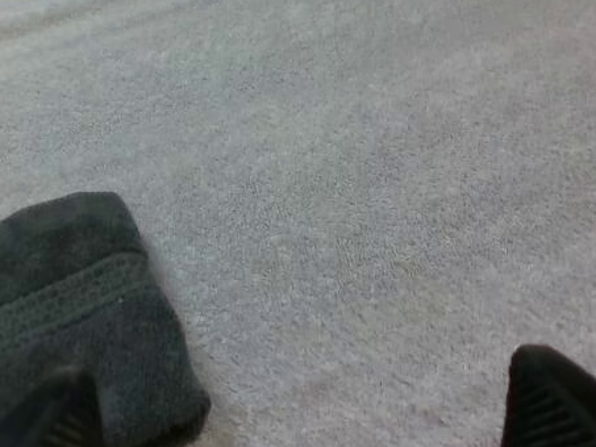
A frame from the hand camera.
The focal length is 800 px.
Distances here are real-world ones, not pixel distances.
A straight line from the spot at pixel 295,329 to the spot at pixel 137,75 would be 22.3 cm long.
Of the two, the spot at pixel 569,88 and the spot at pixel 519,320, the one nearest the camera is the spot at pixel 519,320.
The distance between the lens and the spot at pixel 295,329 is 36.6 cm.
In the comparison between the spot at pixel 137,75 and the spot at pixel 25,377, the closer to the camera is the spot at pixel 25,377.
